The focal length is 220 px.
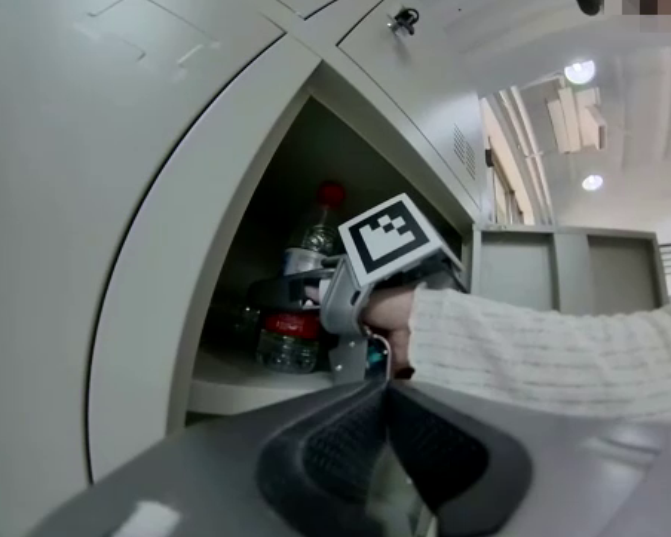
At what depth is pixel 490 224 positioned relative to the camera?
9.28 inches

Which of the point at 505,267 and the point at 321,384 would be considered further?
the point at 505,267

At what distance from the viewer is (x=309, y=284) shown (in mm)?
192

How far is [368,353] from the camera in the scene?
0.158 metres

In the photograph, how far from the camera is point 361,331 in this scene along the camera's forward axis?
15.3cm

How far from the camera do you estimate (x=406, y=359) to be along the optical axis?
0.148 m

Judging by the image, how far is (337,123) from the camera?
18.0 centimetres

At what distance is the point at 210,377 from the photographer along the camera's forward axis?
0.132 m

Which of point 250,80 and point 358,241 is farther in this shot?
point 358,241

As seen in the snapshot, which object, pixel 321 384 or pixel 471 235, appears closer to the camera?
pixel 321 384

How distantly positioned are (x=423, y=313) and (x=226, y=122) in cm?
15.7

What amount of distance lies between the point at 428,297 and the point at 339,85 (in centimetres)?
16.7

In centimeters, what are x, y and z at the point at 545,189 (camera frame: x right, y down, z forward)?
(497.3, -199.4, 379.3)

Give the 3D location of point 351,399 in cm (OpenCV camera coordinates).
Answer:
(0.5, 5.4, 8.4)

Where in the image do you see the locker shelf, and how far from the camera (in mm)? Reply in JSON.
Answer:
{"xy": [235, 387], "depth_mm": 131}

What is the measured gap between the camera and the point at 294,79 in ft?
0.358

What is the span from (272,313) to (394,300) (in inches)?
4.93

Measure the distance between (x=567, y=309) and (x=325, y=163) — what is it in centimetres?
31.9
